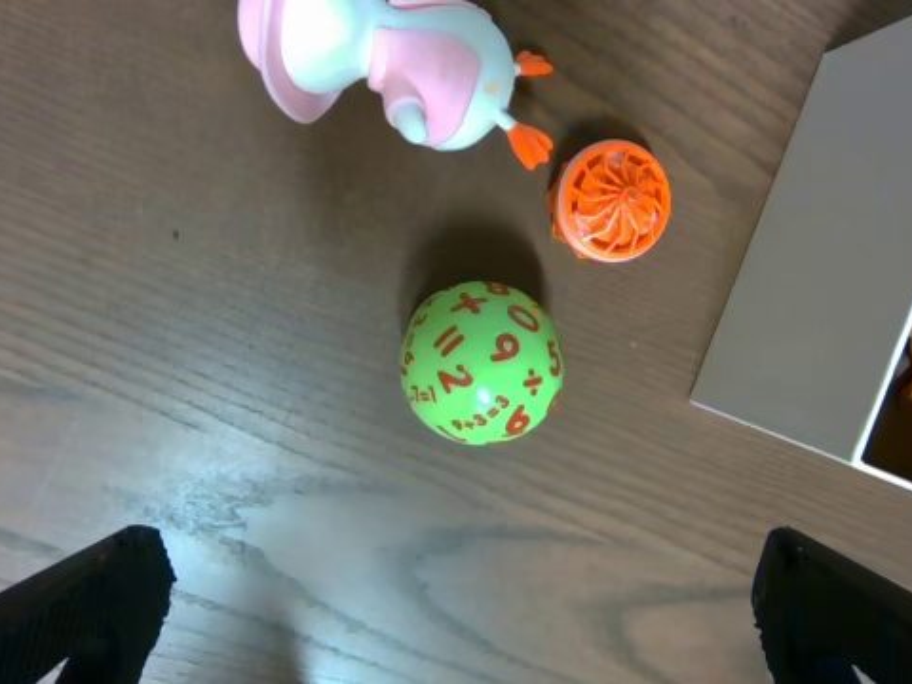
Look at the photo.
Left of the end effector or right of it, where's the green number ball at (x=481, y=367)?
right
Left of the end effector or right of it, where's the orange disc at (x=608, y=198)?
right
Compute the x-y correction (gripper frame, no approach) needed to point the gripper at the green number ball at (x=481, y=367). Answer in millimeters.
right: 12 mm and down: 33 mm
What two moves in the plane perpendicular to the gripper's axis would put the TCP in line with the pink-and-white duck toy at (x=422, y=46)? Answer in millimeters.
left: 9 mm and up: 71 mm
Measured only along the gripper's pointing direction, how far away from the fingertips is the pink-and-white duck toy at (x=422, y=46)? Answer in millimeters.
172 mm
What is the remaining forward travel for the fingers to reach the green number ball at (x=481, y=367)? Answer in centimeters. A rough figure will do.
12 cm
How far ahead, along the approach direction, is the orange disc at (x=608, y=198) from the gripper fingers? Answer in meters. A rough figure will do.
0.19 m
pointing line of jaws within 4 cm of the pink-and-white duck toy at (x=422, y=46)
no
